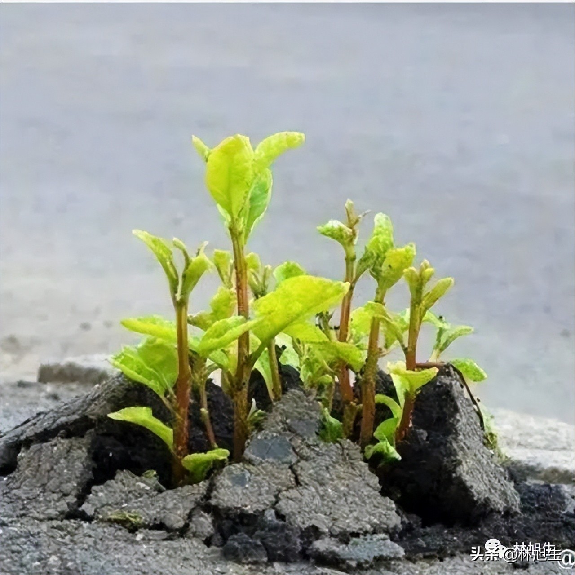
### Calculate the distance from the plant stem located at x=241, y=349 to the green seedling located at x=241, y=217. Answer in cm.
6.4 cm

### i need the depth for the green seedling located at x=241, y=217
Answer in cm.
56.8 cm

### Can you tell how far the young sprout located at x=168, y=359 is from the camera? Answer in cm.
57.4 cm

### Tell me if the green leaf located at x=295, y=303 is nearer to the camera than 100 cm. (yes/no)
Yes

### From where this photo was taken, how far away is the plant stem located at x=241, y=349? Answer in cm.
57.4 cm

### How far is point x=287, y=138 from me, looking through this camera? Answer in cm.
55.8 cm

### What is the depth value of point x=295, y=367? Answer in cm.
64.1 cm

